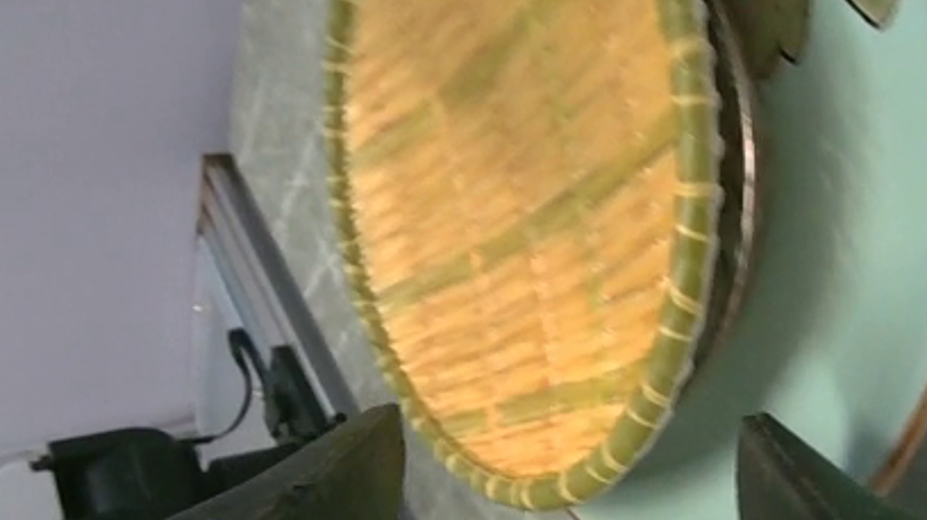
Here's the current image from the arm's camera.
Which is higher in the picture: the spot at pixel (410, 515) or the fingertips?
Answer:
The fingertips.
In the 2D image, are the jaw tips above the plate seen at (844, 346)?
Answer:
No.
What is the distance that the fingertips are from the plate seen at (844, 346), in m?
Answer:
0.051 meters.
